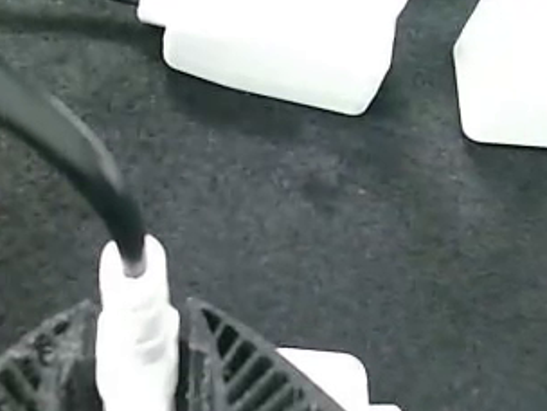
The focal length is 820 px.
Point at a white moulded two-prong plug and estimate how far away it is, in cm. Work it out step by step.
Position in the image: (135, 401)
Opposite edges: (98, 356), (179, 356)
Size in the image = 179 - 98 = 81 px
True size ≈ 1.2 cm
Depth = focal length · true size / size in the image = 820 · 1.2 / 81 = 12.1 cm
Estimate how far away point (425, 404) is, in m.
0.162
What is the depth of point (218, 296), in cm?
16.7
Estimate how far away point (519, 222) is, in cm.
18.0
